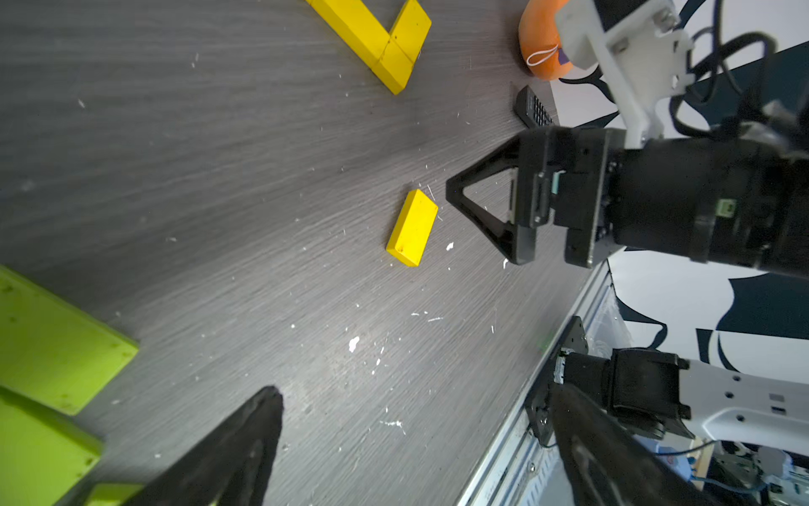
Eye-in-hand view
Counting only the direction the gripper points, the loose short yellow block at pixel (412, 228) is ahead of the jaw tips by 17.0 centimeters.
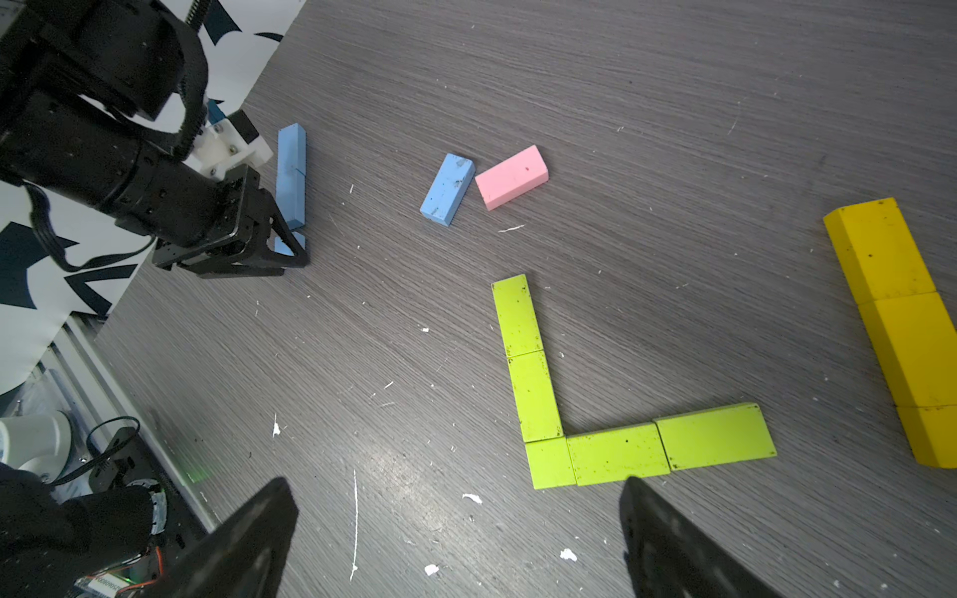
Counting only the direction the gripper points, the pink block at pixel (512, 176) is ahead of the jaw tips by 25.2 centimeters.
